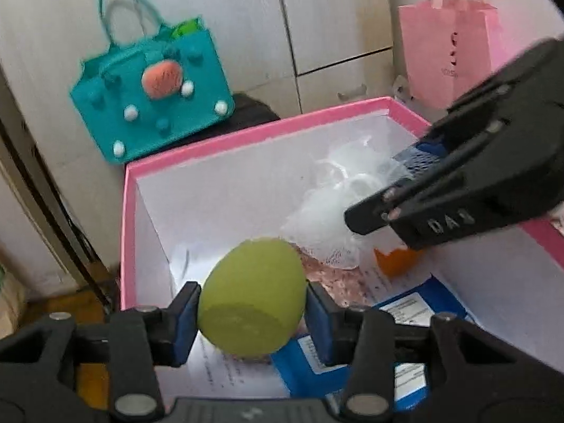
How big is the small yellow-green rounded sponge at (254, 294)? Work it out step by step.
Real size: about 4.8 cm
Edge pixels: (230, 353), (278, 239)
Size in the image = sqrt((278 - 230)^2 + (353 - 239)^2) = 124 px
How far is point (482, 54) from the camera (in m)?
0.665
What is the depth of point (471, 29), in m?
0.672
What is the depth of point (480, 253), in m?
0.212
